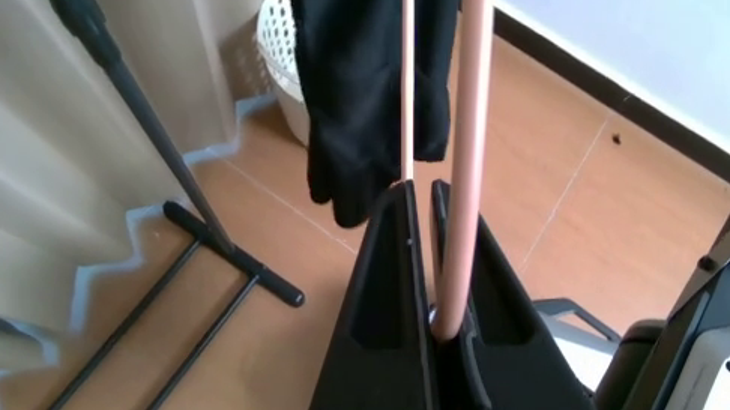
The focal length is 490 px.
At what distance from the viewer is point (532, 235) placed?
1.292 meters

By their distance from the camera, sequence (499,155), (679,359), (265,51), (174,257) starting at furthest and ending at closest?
(499,155) > (174,257) > (265,51) > (679,359)

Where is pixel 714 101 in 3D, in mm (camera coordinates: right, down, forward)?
(936, -278, 1273)

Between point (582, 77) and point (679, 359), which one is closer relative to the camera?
point (679, 359)

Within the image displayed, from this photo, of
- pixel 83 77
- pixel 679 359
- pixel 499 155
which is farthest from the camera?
pixel 499 155

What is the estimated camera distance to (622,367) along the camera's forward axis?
411 mm

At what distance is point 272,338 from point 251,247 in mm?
231

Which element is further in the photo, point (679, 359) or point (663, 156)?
point (663, 156)

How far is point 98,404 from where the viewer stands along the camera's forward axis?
1.061 m

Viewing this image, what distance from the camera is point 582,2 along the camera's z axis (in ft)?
4.248

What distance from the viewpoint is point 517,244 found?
1.278 meters

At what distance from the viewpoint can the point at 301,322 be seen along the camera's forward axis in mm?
1161

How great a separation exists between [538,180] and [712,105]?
1.649 ft

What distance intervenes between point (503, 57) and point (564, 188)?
450 millimetres

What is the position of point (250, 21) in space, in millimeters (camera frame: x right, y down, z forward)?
(-248, -397, 1086)

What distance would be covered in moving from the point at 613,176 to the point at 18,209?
1.393m

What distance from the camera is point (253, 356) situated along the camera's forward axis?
112.3cm

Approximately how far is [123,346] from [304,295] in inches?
16.32

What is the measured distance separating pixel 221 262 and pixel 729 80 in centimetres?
135.0

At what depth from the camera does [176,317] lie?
1.141 metres

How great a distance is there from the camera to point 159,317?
1138 millimetres

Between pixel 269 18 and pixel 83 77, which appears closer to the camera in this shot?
pixel 83 77

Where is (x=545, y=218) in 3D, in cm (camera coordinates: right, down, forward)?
(49.2, 3.7, 131.2)
